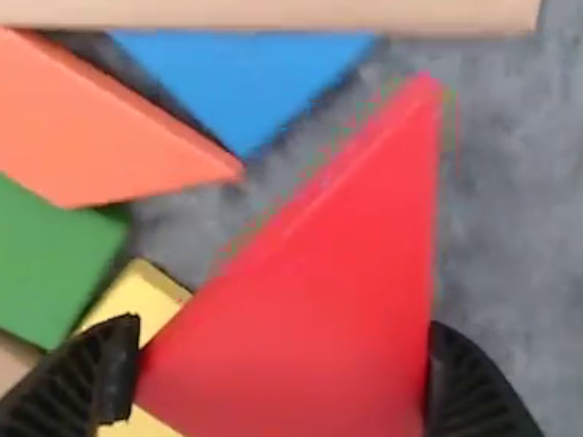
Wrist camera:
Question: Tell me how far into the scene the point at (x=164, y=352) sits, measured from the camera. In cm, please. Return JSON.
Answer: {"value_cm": 12.1}

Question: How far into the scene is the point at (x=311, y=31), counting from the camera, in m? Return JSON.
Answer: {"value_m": 0.124}

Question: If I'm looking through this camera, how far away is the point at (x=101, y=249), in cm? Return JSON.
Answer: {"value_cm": 14.4}

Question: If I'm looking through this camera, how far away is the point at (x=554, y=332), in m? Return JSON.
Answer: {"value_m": 0.167}

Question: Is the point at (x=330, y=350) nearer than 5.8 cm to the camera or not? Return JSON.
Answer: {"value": false}

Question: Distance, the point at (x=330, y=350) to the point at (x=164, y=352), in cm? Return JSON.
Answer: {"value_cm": 2.9}

